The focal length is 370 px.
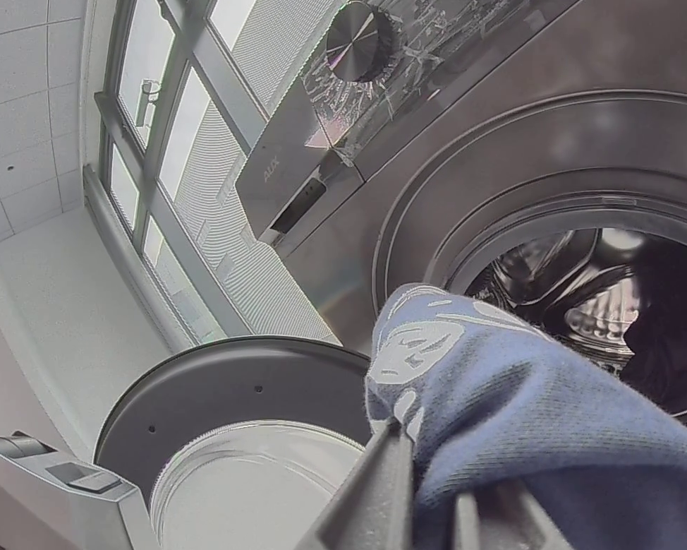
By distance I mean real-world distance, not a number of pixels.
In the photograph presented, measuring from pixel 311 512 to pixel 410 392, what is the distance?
30.8cm

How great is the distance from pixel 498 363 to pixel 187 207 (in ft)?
8.87

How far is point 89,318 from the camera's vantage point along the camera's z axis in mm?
3306

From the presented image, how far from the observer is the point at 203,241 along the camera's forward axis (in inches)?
101.07

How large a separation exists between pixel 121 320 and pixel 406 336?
4051mm

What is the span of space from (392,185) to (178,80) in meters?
2.05

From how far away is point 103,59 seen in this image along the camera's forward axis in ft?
7.70

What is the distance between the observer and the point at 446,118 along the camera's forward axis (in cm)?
22.8

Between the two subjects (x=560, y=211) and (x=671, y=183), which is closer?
(x=671, y=183)

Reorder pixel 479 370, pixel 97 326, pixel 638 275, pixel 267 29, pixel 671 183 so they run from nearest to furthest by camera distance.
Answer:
pixel 479 370 < pixel 671 183 < pixel 638 275 < pixel 267 29 < pixel 97 326

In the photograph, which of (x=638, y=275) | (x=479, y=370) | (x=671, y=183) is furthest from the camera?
(x=638, y=275)

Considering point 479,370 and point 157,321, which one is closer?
point 479,370

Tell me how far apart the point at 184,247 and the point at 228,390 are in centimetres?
257.5

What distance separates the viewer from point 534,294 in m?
0.58

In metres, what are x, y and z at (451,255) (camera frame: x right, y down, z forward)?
(0.090, -0.016, 0.300)

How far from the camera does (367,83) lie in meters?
0.25

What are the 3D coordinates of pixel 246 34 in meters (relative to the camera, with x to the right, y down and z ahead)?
(-0.462, -1.009, 1.389)

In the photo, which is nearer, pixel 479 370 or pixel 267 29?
pixel 479 370

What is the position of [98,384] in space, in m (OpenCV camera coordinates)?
(-2.265, 1.033, 3.120)

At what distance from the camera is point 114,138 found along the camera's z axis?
104.17 inches

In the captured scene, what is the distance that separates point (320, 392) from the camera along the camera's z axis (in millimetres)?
379

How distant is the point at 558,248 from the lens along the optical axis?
50.4cm

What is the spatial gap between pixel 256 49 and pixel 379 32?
4.829 ft
